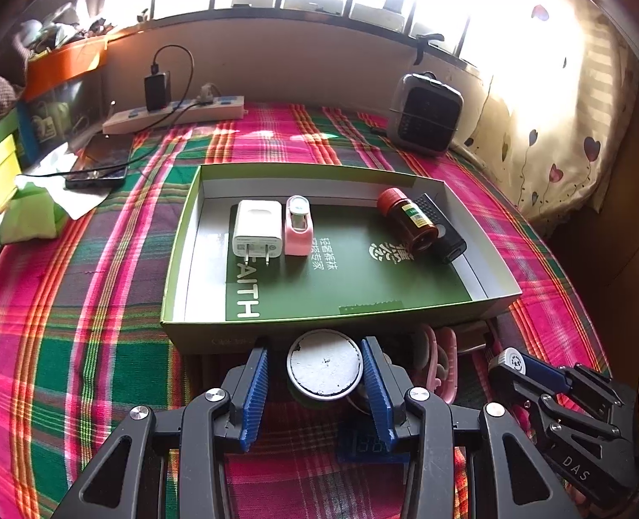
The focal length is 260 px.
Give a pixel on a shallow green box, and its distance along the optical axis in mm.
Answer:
(315, 324), 118 mm

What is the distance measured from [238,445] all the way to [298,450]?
60mm

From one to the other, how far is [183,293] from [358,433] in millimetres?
122

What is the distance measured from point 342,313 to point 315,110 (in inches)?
17.75

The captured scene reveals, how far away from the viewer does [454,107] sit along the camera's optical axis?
1.091 ft

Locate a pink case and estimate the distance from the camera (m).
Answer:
[298, 226], 0.184 m

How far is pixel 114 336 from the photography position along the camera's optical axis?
0.119m

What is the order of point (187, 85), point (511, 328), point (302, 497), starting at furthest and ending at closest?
point (187, 85)
point (511, 328)
point (302, 497)

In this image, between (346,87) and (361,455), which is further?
(346,87)

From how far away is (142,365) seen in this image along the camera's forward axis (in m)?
0.114

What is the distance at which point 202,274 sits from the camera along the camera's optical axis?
6.30 inches

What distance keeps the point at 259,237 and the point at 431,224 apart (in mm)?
130

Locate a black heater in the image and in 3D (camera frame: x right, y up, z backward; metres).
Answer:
[425, 111], at (0.170, 0.238, -0.346)

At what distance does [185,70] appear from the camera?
1.285 feet

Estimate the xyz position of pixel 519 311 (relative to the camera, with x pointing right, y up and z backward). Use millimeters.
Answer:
(195, -47, -197)

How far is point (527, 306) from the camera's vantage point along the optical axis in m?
0.205

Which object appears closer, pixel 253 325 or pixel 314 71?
pixel 253 325

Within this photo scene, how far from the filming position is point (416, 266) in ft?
0.667

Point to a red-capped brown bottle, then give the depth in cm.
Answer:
[413,222], 19.5 cm

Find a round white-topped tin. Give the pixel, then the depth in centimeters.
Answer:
(324, 368), 10.9 centimeters

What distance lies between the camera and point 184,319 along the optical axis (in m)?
0.134

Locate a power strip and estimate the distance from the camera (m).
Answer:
(202, 113), 0.343 m

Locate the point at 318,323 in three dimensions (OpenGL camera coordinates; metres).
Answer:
(-0.001, -0.029, -0.118)
